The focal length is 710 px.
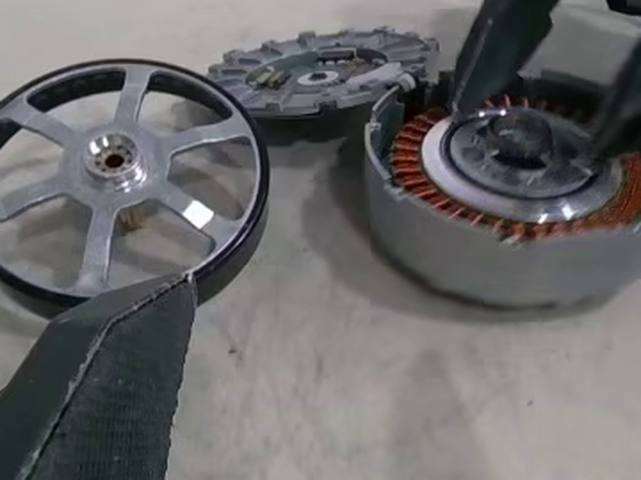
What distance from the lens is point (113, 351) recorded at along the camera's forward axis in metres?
0.08

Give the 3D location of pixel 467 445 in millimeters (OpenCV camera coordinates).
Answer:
(34, 47, 157)

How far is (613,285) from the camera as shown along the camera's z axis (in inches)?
7.16

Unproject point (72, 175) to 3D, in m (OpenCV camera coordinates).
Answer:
(-0.066, -0.017, 0.192)

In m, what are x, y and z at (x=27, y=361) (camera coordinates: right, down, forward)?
(-0.030, 0.012, 0.073)

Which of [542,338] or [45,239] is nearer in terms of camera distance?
[542,338]

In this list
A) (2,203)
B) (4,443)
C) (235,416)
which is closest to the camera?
(4,443)

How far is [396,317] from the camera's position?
18.7 cm

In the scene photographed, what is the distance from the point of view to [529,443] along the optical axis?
0.516 ft

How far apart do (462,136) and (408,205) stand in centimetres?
4.0

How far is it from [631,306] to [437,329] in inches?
2.18

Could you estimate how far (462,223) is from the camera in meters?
0.17

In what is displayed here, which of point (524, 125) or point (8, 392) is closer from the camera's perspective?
point (8, 392)

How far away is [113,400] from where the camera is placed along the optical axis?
0.08m

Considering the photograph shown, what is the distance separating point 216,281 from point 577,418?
0.10 meters

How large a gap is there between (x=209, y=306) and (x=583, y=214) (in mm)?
102

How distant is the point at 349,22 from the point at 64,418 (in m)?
0.28

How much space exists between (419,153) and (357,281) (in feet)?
0.14

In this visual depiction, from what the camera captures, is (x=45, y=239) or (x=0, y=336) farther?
(x=45, y=239)

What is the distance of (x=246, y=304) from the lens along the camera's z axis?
19.2cm

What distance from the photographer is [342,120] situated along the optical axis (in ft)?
0.84

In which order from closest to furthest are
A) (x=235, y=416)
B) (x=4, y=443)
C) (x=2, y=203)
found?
(x=4, y=443)
(x=235, y=416)
(x=2, y=203)

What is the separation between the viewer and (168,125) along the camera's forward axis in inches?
9.88
